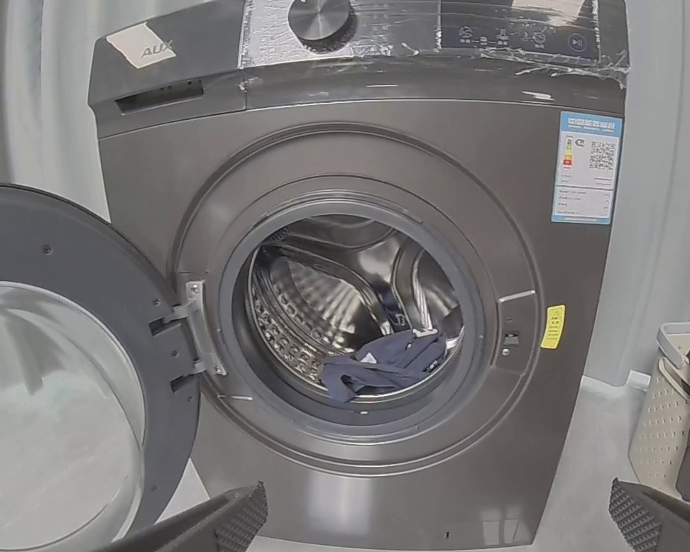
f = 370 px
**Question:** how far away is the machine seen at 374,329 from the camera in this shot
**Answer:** Approx. 29.9 inches.

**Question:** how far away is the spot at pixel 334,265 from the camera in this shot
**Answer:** Approx. 28.5 inches.

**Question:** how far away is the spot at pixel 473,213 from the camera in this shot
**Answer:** Approx. 14.2 inches.

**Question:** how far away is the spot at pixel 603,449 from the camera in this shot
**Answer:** Approx. 27.5 inches.

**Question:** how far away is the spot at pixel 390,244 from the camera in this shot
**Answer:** Approx. 26.3 inches.

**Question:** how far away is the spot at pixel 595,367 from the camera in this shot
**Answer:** Approx. 37.1 inches.

